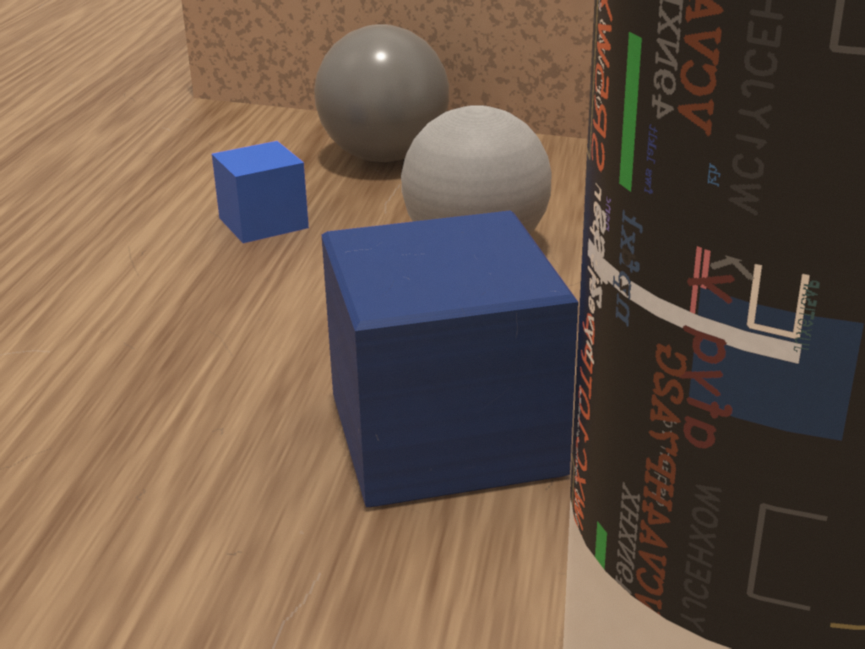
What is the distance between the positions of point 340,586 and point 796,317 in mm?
114

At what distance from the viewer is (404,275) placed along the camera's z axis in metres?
0.21

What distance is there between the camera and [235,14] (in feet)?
1.35

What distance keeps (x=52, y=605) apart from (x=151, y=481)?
0.118 feet

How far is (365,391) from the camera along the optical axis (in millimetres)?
205

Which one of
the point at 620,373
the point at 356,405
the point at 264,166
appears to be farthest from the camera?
the point at 264,166

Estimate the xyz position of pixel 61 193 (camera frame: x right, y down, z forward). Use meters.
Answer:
(-0.115, -0.040, 0.356)

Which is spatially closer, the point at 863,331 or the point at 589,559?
the point at 863,331

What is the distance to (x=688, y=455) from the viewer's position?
0.12 metres

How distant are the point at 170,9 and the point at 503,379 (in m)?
0.40

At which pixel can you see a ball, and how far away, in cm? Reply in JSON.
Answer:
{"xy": [379, 91], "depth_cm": 34.6}

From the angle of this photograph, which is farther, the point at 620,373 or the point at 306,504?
the point at 306,504

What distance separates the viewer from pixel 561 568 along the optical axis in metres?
0.20

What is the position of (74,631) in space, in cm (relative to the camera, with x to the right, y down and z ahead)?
(-6.0, 5.1, 19.2)

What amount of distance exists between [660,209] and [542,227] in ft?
0.70

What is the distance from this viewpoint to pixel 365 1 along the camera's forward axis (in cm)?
39.3

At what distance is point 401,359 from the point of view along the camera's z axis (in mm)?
204

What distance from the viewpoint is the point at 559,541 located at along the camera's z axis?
0.689ft
